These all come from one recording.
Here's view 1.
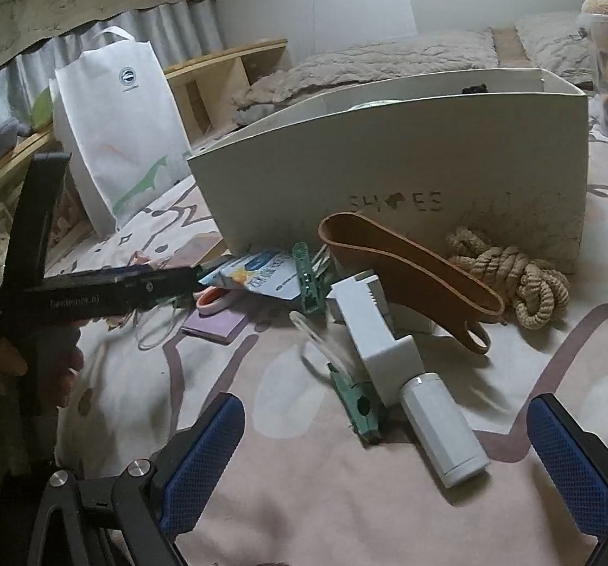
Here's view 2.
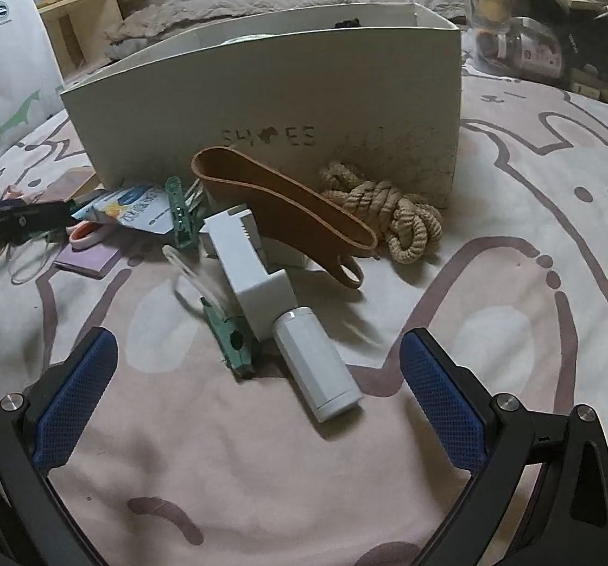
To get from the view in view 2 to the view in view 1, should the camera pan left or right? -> left
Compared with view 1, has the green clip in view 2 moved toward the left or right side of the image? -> left
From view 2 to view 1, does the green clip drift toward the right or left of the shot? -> right
